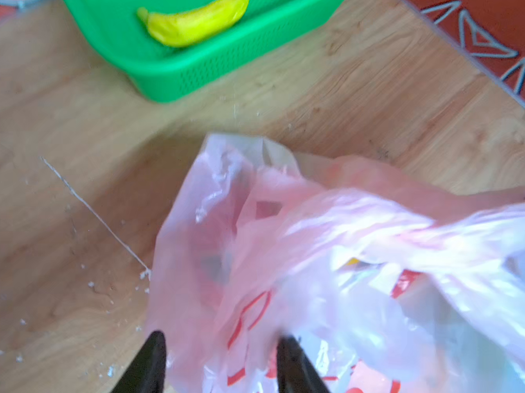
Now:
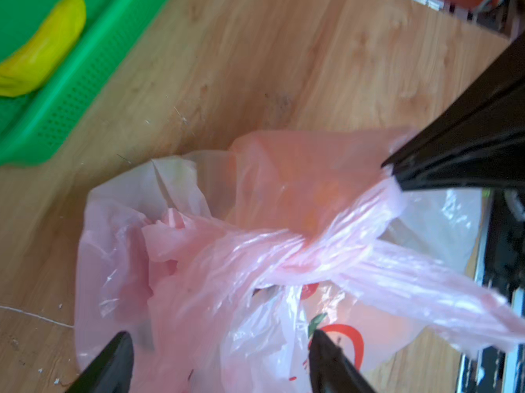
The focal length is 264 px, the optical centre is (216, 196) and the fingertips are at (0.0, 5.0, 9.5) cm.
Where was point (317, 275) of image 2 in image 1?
[432, 263]
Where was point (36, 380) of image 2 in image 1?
[75, 273]
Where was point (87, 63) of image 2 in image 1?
[236, 44]
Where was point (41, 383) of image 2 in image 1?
[78, 278]
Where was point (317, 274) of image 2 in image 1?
[434, 261]
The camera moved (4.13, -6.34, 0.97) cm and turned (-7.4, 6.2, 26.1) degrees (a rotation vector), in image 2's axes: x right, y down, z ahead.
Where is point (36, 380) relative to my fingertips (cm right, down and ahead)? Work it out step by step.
Same point in image 1: (75, 273)
Lens distortion: small, but non-square pixels can throw off triangulation
Depth by eye ≈ 24.7 cm
Right of the camera ≈ -17.0 cm
Down from the camera ≈ 16.3 cm
From the fingertips = (right, down, depth) - fingertips = (-17.0, 16.3, 24.7) - (0.0, 5.0, 9.5) = (-17.0, 11.3, 15.2) cm
Would closing now pinch that exact spot? no
